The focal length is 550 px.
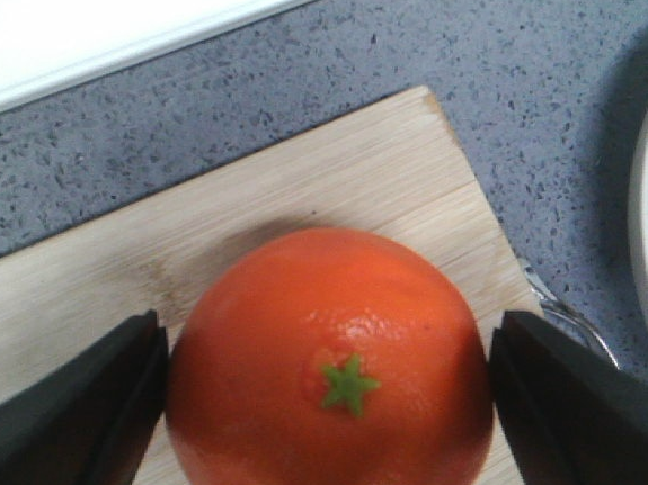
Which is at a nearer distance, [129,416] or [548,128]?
[129,416]

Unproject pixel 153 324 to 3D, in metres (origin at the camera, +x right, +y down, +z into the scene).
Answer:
(-0.033, 0.016, 0.107)

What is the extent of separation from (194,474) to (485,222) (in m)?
0.109

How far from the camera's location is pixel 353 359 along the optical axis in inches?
3.78

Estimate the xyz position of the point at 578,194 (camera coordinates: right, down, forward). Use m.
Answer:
(0.089, -0.017, 0.193)

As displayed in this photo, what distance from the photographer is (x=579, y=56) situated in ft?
0.652

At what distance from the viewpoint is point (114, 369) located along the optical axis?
90mm

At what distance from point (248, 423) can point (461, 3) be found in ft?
0.534

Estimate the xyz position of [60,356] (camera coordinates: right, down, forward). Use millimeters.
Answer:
(-68, 29, 146)

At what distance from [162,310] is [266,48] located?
90mm

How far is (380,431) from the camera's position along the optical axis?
9.4 cm

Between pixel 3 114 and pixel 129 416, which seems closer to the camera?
pixel 129 416

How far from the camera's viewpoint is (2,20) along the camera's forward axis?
0.163 m

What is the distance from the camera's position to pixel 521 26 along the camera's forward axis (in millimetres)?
196

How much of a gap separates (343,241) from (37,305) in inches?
3.38

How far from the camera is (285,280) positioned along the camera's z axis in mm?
104

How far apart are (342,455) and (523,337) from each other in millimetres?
37

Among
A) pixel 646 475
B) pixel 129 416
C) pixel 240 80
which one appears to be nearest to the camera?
pixel 646 475

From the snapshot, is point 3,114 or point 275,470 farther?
point 3,114

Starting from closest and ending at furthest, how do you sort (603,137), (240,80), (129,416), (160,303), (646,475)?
1. (646,475)
2. (129,416)
3. (160,303)
4. (240,80)
5. (603,137)

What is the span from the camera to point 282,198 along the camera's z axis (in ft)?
0.521

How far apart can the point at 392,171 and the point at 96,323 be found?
9.3cm

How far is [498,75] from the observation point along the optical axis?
193mm
